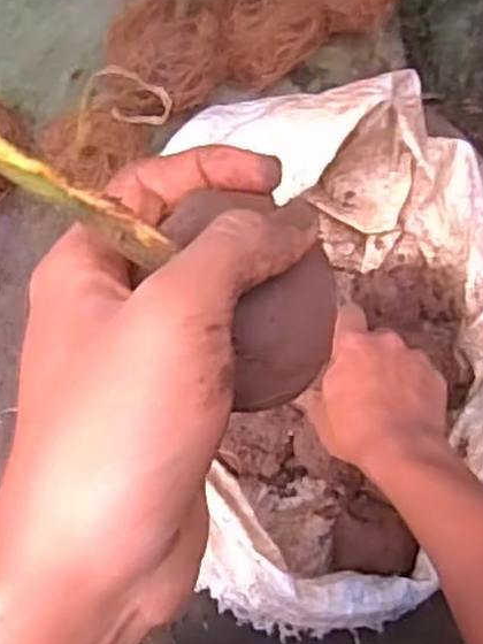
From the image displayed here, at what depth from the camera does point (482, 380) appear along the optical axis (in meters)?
0.66

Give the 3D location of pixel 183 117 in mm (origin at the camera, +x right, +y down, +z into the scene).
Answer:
(-51, -170, 692)

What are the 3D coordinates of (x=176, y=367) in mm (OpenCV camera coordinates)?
(-16, 11, 190)

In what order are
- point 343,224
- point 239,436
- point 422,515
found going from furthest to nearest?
point 343,224 → point 239,436 → point 422,515

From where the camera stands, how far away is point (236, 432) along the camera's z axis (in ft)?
2.15

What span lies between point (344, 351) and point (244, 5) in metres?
0.29

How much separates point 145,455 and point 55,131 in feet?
1.68

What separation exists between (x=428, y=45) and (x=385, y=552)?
0.56m

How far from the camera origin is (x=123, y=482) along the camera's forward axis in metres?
0.18

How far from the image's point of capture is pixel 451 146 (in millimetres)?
707

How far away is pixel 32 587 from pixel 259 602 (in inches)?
18.38

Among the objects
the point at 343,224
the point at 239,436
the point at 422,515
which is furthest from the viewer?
the point at 343,224

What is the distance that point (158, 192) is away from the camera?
25.6 cm

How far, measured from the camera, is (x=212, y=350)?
0.20 metres

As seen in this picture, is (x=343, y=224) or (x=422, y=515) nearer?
(x=422, y=515)

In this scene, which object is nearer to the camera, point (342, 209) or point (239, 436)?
point (239, 436)

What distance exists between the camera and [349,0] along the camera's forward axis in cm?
71.0

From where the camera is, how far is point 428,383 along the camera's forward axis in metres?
0.56

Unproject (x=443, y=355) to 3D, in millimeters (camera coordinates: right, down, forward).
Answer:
(174, 32, 732)

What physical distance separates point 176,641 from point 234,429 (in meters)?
0.20

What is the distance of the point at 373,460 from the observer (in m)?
0.51
